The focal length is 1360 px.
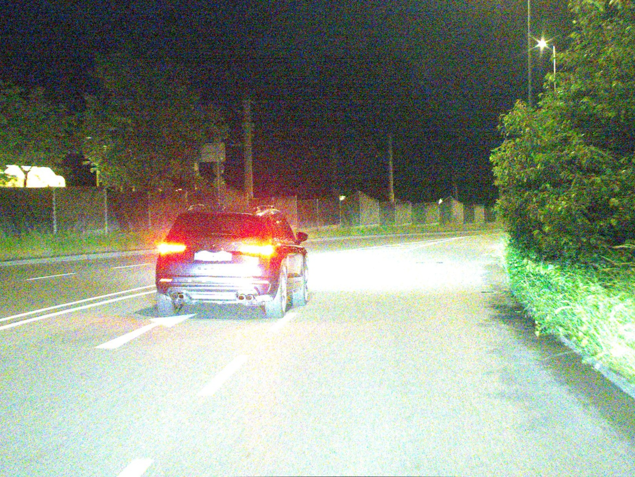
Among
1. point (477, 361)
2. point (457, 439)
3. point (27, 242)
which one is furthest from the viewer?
point (27, 242)

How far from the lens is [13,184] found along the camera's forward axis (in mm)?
44051

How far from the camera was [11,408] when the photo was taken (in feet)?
34.2

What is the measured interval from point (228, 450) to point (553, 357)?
21.8 ft

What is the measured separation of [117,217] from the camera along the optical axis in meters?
48.4

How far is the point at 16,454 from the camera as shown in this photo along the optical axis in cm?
850

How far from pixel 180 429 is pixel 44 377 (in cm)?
314

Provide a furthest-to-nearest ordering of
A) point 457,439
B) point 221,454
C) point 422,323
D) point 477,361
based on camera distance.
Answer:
point 422,323, point 477,361, point 457,439, point 221,454

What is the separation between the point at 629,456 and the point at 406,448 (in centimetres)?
144

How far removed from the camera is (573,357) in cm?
1433

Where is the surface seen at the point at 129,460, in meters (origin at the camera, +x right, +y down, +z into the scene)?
(-1.14, 1.34, 8.30)

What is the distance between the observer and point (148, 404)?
10.8m

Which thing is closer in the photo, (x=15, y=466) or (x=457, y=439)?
(x=15, y=466)

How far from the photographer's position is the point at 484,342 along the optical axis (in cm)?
1630

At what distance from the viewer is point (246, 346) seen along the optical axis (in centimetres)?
1532

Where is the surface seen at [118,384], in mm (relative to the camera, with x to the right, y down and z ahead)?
(-1744, 1270, 11968)

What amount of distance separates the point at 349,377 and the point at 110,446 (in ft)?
14.1

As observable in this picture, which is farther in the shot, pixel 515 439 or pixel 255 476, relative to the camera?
pixel 515 439

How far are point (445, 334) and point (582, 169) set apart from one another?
3.11 metres

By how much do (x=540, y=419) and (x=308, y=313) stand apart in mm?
10512

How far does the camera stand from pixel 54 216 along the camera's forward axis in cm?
4375

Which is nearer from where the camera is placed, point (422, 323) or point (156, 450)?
point (156, 450)

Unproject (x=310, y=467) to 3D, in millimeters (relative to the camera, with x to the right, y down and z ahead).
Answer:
(-44, 1366, 8190)
